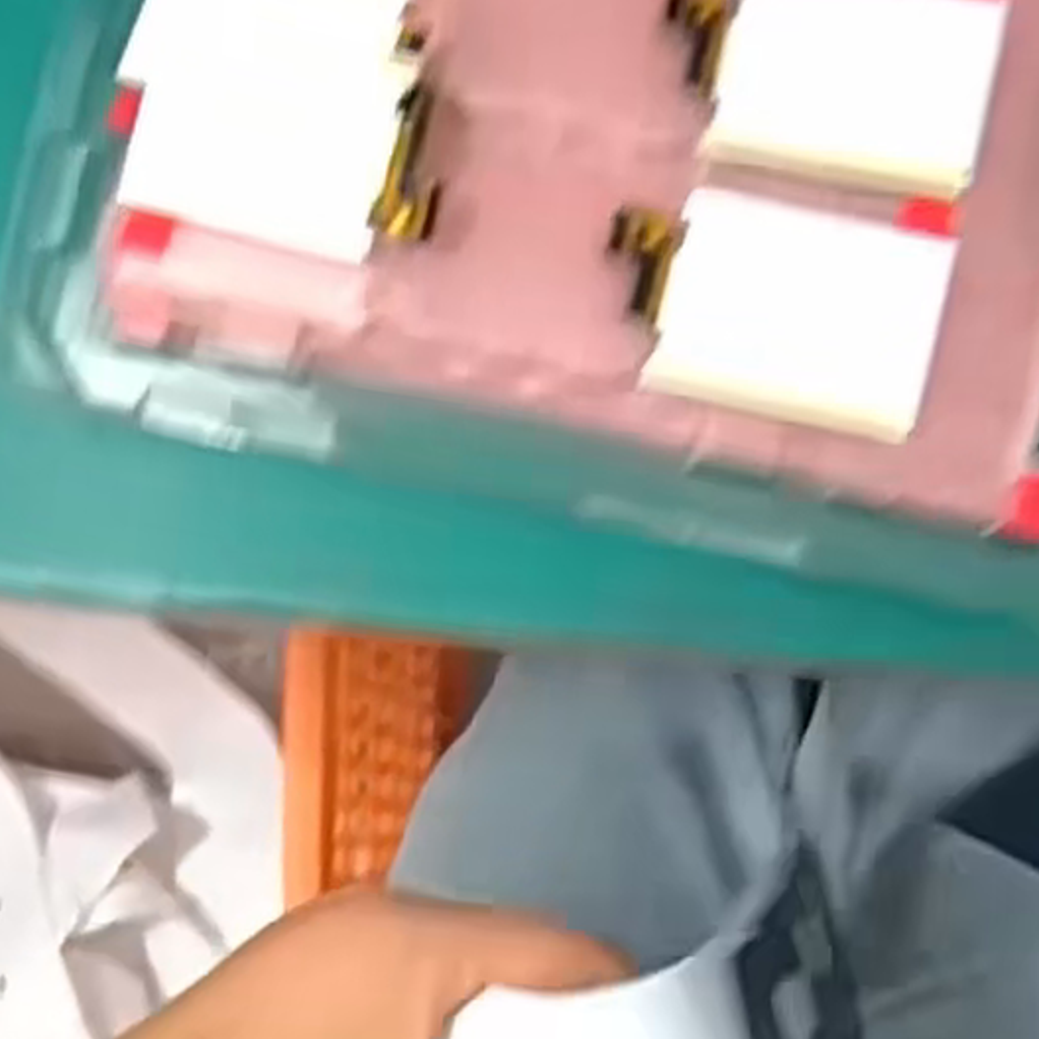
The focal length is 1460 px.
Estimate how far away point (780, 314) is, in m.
0.252
